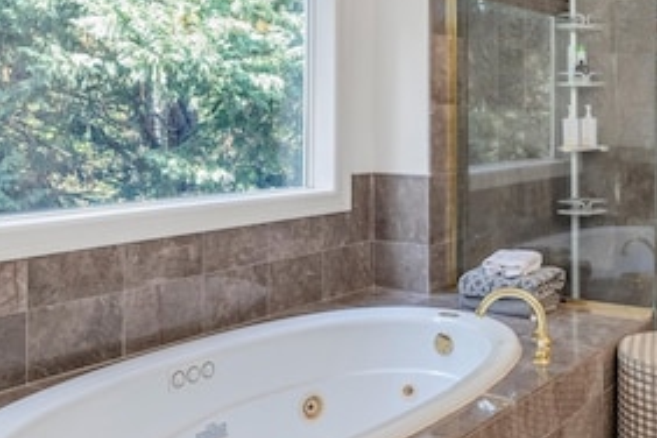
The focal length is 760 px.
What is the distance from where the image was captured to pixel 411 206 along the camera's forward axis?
3.10 m

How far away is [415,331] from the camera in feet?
8.57

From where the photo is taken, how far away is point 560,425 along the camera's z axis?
2.12m

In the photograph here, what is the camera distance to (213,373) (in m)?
2.40

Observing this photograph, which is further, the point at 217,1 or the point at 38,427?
the point at 217,1

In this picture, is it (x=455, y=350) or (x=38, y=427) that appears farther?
(x=455, y=350)

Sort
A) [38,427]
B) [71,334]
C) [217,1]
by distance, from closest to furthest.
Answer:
[38,427], [71,334], [217,1]

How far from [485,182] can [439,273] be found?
45cm

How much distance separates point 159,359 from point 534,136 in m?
1.82

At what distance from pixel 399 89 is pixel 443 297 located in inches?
33.8

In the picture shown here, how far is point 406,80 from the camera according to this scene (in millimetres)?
3065

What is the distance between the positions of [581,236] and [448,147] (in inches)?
28.1

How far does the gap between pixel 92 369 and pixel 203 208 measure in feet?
1.88

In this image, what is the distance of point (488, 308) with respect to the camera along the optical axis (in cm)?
264

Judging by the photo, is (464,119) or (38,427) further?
(464,119)

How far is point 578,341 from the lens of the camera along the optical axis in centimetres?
240

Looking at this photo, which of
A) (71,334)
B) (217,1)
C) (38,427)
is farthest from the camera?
(217,1)

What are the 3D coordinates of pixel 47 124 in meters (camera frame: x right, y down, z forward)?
(-0.78, -0.28, 2.38)

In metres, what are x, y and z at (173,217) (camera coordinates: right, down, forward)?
(-0.46, -0.01, 2.54)

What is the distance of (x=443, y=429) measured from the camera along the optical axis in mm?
1762

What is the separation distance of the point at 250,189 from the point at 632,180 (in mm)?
1592

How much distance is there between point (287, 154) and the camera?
120 inches

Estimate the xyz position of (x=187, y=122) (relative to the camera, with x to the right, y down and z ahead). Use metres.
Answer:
(-0.46, -0.34, 2.72)
